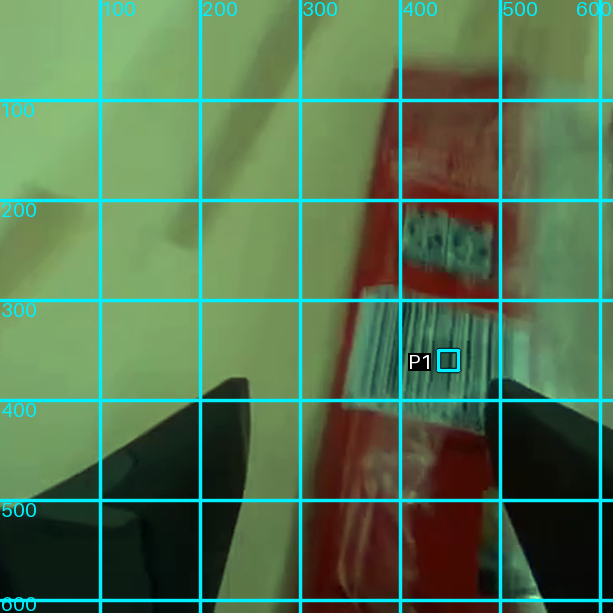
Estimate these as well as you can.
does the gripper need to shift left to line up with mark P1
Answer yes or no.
no
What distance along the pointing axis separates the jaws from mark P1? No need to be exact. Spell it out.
one centimetre
